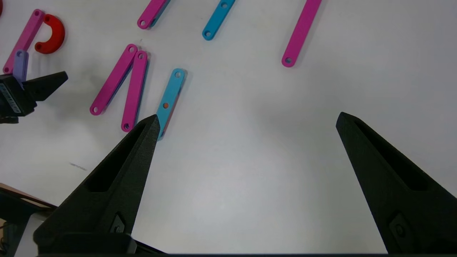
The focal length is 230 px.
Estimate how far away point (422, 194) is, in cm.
7.4
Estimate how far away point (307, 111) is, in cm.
33.1
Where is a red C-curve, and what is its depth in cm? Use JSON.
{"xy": [54, 34], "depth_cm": 39.2}
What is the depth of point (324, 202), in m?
0.319
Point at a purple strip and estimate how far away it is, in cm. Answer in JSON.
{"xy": [20, 64], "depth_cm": 33.0}
